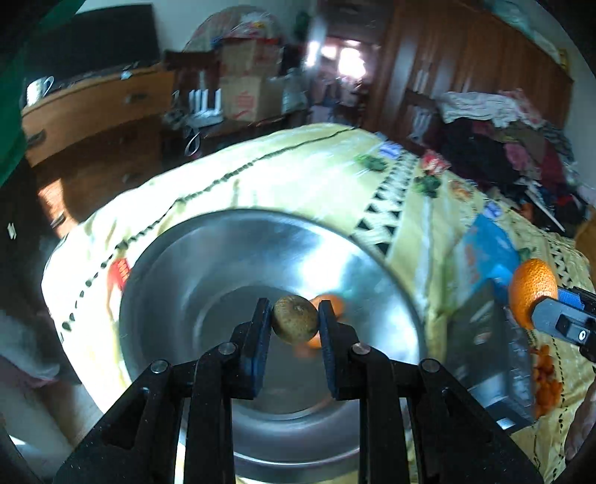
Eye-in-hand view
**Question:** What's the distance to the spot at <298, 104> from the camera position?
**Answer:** 170.0cm

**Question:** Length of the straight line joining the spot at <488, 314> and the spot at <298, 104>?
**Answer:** 201.4cm

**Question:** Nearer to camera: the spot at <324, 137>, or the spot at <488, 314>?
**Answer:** the spot at <488, 314>

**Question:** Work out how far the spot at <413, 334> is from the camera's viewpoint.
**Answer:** 20.6cm

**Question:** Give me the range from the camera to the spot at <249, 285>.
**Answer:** 28.5cm

